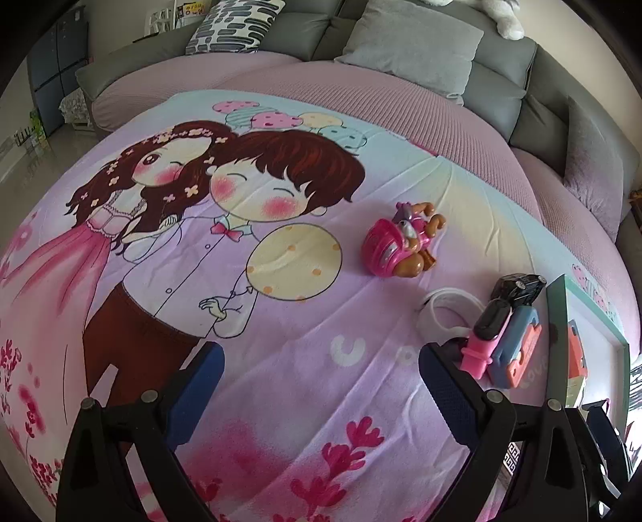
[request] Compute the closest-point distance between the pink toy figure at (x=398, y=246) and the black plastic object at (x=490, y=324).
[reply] Around 4.7 cm.
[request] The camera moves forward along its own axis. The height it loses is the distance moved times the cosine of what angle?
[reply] Around 34°.
